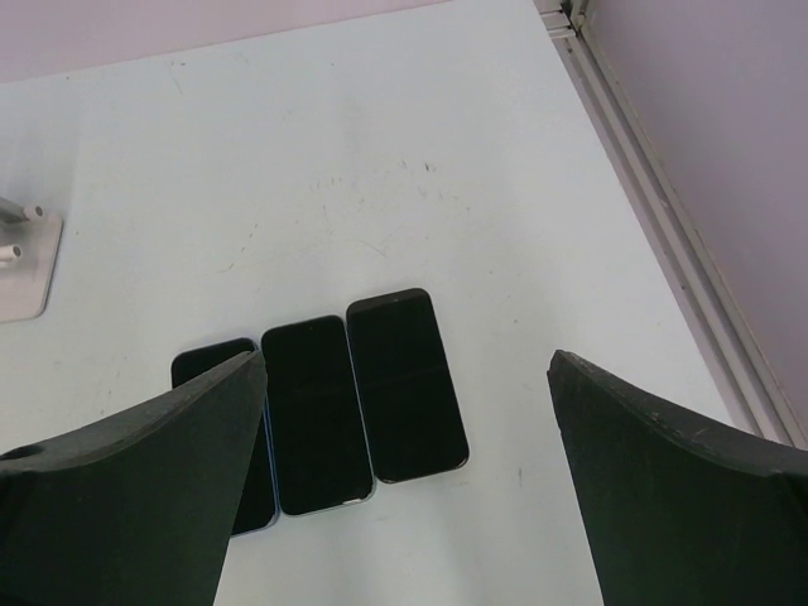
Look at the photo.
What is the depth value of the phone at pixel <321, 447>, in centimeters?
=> 36.2 cm.
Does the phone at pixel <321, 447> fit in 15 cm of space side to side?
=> Yes.
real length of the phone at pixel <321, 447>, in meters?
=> 0.143 m.
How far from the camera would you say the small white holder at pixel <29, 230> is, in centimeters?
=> 46.2 cm.
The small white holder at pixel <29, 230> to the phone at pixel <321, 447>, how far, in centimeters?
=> 35.8 cm.
